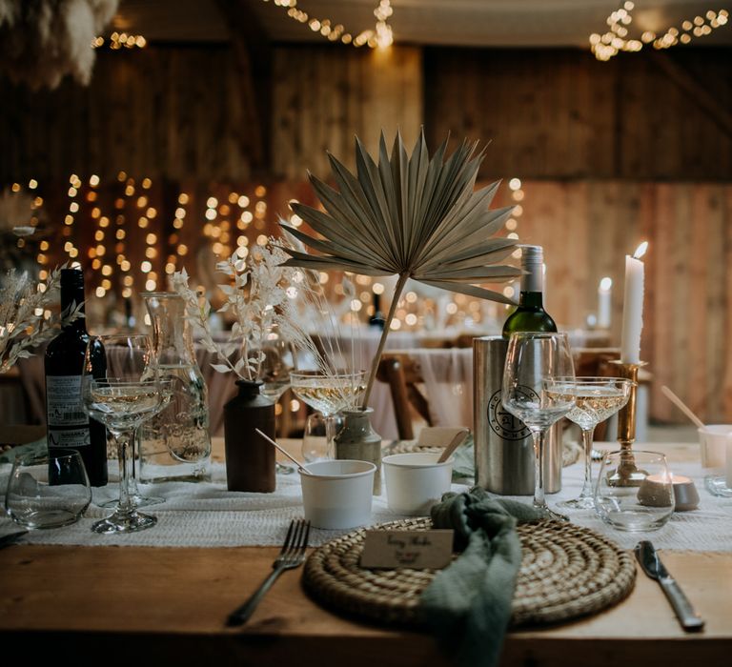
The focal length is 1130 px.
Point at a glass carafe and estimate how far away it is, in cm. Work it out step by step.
Location: (186, 406)
Opposite edges: (171, 293), (178, 480)
Apparent span = sqrt((178 - 171)^2 + (480 - 293)^2) = 187 px
Real span: about 26.0 cm
Depth = focal length * real span / apparent span = 1130 * 26.0 / 187 = 157.1 cm
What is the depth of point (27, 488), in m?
1.366
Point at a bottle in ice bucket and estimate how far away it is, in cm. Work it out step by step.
Location: (488, 406)
Opposite edges: (507, 494), (522, 246)
Apparent span = sqrt((522 - 507)^2 + (494 - 246)^2) = 248 px
Real span: about 32.8 cm
Depth = focal length * real span / apparent span = 1130 * 32.8 / 248 = 149.5 cm
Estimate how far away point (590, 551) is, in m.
1.229
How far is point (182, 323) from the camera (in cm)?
156.8
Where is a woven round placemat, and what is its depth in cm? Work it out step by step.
Location: (538, 595)
Opposite edges: (303, 580), (635, 572)
Apparent span = sqrt((635 - 303)^2 + (580 - 572)^2) = 332 px
Real span: about 34.0 cm
Depth = focal length * real span / apparent span = 1130 * 34.0 / 332 = 115.7 cm
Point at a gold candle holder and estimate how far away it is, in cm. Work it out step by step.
Location: (628, 429)
Opposite edges: (627, 485), (628, 363)
Apparent span = sqrt((628 - 627)^2 + (485 - 363)^2) = 122 px
Real span: about 16.6 cm
Depth = focal length * real span / apparent span = 1130 * 16.6 / 122 = 153.8 cm
